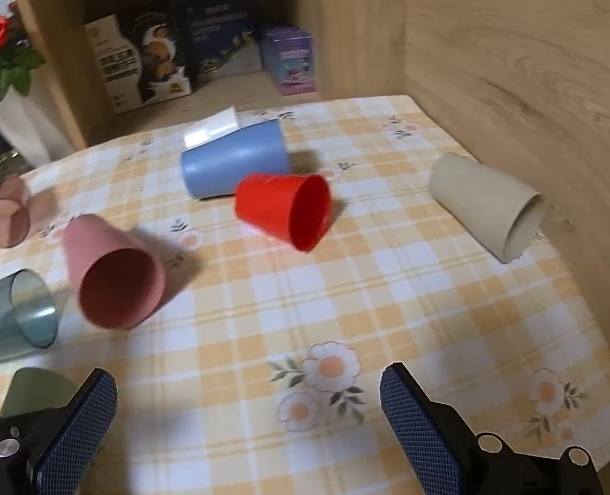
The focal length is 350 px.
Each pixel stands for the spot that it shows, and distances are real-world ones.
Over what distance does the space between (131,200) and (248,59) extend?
20.08 inches

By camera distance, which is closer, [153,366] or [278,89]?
[153,366]

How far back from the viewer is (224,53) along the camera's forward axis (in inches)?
27.10

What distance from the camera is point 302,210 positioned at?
312mm

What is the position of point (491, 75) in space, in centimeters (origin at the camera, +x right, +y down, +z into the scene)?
(22.6, -20.3, 34.1)

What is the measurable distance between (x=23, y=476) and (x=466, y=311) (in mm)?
286

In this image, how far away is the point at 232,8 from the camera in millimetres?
624

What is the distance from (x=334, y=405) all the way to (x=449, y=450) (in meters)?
0.154

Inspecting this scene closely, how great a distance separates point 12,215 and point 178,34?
47.7 cm

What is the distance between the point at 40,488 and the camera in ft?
0.156

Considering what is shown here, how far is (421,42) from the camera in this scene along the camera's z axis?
0.456m

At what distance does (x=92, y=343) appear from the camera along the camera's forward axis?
0.241 m

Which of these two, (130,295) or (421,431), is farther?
(130,295)

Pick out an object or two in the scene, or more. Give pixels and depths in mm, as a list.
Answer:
- green cup (36, 391): 162 mm
- teal tumbler (2, 316): 191 mm
- pink cup (115, 279): 273 mm

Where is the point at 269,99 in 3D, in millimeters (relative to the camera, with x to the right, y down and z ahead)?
(-58, -275, 616)

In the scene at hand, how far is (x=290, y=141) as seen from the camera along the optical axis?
448 mm

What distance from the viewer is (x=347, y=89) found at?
1.766 ft

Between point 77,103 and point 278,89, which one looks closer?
point 77,103
